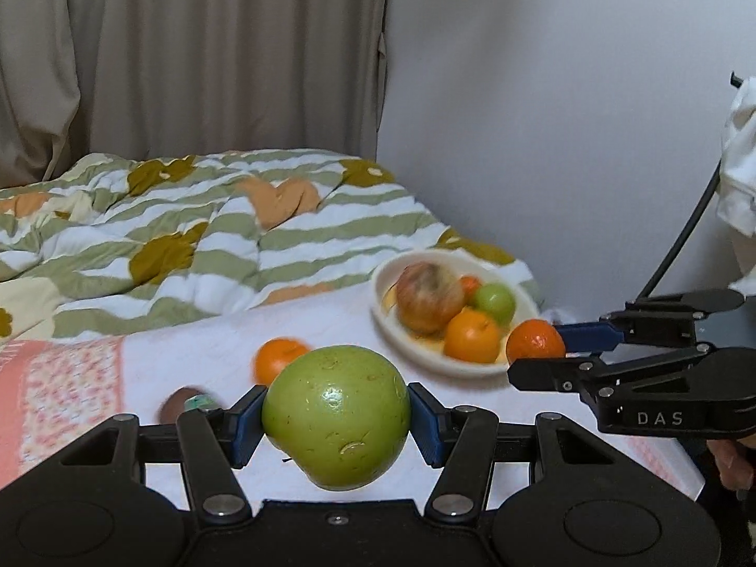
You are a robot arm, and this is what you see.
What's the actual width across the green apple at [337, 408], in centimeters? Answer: roughly 4.9 centimeters
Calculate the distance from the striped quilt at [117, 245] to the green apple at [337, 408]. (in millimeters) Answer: roughly 812 millimeters
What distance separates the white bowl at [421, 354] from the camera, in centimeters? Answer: roughly 35.2 centimeters
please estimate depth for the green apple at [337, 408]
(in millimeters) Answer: roughly 119 millimeters
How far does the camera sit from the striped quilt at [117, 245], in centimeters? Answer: roughly 75.1 centimeters
